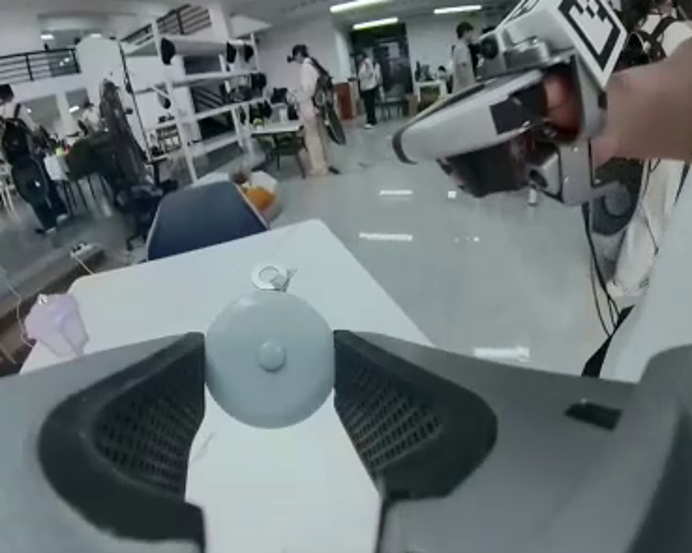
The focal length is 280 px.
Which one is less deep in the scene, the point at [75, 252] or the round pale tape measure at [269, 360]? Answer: the round pale tape measure at [269, 360]
